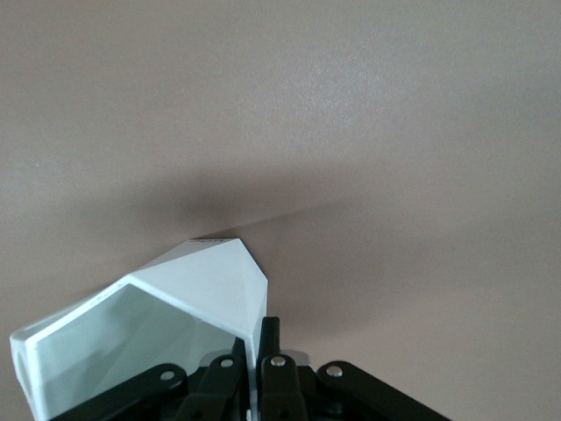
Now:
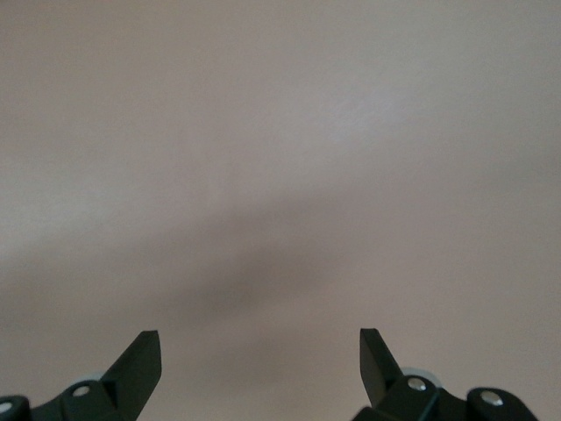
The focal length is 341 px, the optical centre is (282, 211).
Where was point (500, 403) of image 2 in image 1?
on the gripper
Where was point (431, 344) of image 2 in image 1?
out of view
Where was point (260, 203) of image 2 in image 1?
[33, 231]
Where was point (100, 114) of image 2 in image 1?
out of view
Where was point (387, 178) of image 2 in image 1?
[325, 194]
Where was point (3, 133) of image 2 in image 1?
out of view
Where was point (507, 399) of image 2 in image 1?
on the gripper
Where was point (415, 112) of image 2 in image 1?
[402, 41]
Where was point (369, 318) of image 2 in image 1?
out of view
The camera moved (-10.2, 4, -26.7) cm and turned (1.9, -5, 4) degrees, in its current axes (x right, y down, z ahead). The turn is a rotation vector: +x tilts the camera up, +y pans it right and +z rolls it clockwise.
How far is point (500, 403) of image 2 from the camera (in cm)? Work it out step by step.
Match in image 1: it moves with the camera, so can't triangulate
Depth by eye ≈ 9.2 cm
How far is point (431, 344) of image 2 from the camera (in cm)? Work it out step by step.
Match in image 1: out of view, so can't triangulate
Depth by eye ≈ 50.2 cm
